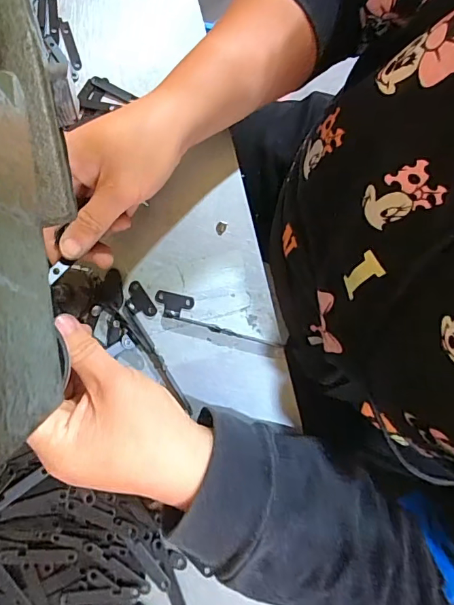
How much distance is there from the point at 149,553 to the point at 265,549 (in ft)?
0.338

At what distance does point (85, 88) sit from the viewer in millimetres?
335

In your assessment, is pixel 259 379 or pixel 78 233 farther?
pixel 259 379

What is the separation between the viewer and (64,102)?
153 mm

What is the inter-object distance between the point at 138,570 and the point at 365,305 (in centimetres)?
23.6

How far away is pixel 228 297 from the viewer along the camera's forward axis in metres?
0.358

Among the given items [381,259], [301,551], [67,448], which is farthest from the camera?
[381,259]

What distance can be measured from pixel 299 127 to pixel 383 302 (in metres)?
0.268

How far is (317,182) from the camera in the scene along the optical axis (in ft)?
1.193

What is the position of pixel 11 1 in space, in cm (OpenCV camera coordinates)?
(-6.7, -9.4, 11.3)

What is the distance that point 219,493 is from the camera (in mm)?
271

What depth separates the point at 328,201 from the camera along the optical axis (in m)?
0.358

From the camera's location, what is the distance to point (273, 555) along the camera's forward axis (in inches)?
11.14

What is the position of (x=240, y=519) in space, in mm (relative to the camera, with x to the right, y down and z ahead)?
(2, 106, 274)

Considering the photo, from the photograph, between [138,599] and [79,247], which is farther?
[138,599]

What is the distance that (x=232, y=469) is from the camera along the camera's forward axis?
27.9 centimetres

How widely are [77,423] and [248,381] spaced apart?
142 mm

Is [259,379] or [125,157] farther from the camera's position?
[259,379]

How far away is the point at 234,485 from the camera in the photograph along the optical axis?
275 millimetres

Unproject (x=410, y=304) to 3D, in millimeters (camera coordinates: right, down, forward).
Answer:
(111, -6, 321)

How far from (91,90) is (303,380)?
36.2 cm

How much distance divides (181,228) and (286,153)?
24.8 cm

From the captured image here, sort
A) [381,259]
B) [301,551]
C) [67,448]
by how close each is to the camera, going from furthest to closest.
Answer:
[381,259] > [301,551] > [67,448]
